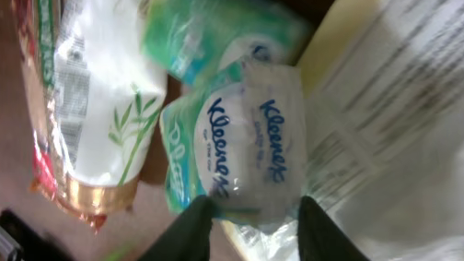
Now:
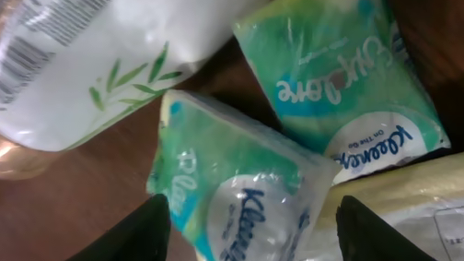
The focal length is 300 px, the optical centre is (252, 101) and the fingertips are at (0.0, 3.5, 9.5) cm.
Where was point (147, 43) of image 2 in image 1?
[122, 90]
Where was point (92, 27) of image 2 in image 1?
[90, 98]
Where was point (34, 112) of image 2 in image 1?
[89, 162]
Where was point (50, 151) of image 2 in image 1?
[113, 186]
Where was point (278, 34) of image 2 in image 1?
[154, 36]
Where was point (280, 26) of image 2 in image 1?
[153, 31]
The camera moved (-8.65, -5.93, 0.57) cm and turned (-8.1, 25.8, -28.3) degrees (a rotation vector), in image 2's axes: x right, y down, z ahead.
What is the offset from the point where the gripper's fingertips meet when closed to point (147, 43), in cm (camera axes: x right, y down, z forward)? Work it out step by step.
Same point in image 1: (122, 90)
Lens distortion: small
Without the rotation = (122, 90) rotated by (8.1, -25.8, 28.3) degrees = (-51, -94)
Disparity in x = -51 − 147 = -198 px
Pixels from centre = -51 − 252 = -303 px
Depth = (focal length × move right − pixels from centre × move ahead) / disparity = (300 × (-8.65) − (-303) × 0.57) / (-198) = (-2595 − (-172.71)) / (-198) = -2422.29 / (-198) = 12.2 cm
Right of the camera = (x − centre x) × depth / focal length = (147 − 252) × 12.2 / 300 = -4.3 cm
Down from the camera = (y − centre y) × depth / focal length = (43 − 101) × 12.2 / 300 = -2.4 cm
From the fingertips = (right, down, depth) − fingertips = (-4.3, -2.4, 12.2) − (0.0, 3.5, 9.5) = (-4.3, -5.9, 2.7) cm
Between the fingers? no
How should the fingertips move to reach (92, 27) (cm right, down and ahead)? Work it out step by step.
Same point in image 1: (90, 98)
Lens distortion: small
Without the rotation = (90, 98) rotated by (8.1, -25.8, 28.3) degrees = (-118, -119)
Disparity in x = -118 − 92 = -210 px
Pixels from centre = -118 − 252 = -370 px
Depth = (focal length × move right − pixels from centre × move ahead) / disparity = (300 × (-8.65) − (-370) × 0.57) / (-210) = (-2595 − (-210.9)) / (-210) = -2384.1 / (-210) = 11.4 cm
Right of the camera = (x − centre x) × depth / focal length = (92 − 252) × 11.4 / 300 = -6.1 cm
Down from the camera = (y − centre y) × depth / focal length = (27 − 101) × 11.4 / 300 = -2.8 cm
From the fingertips = (right, down, depth) − fingertips = (-6.1, -2.8, 11.4) − (0.0, 3.5, 9.5) = (-6.1, -6.3, 1.9) cm
Between the fingers? no
